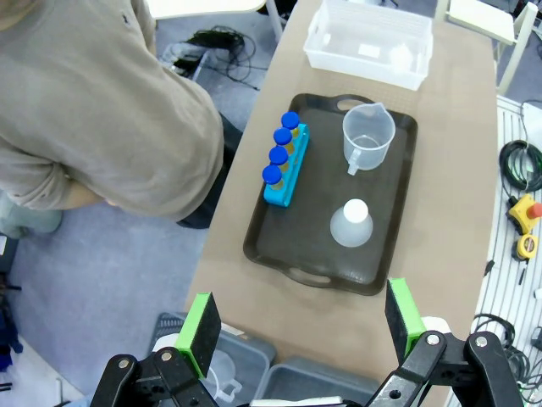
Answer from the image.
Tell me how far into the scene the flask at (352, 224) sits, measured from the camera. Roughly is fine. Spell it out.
forty-eight centimetres
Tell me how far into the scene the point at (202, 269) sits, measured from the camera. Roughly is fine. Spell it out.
sixty-five centimetres
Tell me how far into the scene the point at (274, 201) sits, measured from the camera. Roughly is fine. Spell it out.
sixty centimetres
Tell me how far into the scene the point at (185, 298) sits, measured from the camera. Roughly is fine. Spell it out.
one hundred fifty-nine centimetres
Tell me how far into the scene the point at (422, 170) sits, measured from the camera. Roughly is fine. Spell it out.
sixty centimetres
